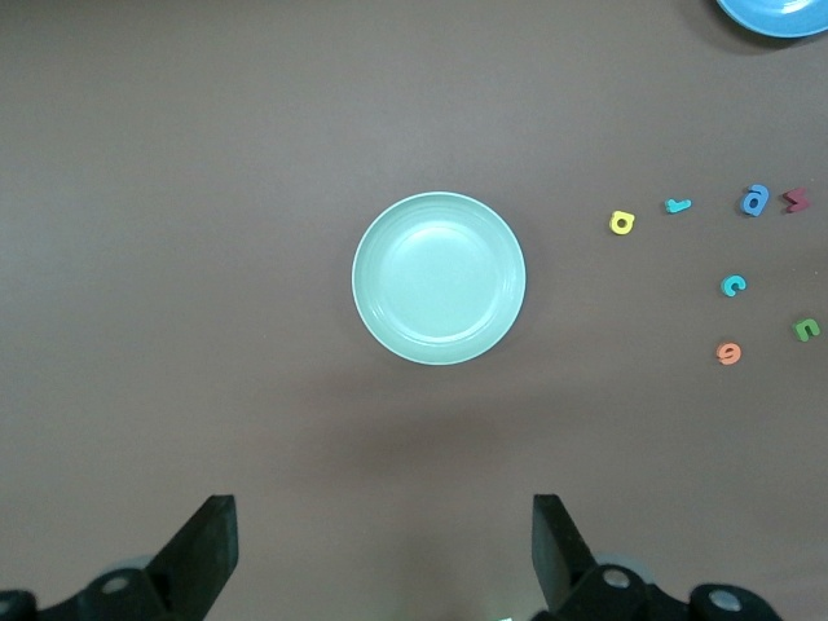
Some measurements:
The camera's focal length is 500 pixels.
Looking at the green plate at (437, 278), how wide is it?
Close to 196mm.
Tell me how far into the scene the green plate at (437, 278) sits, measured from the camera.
Depth: 590mm.
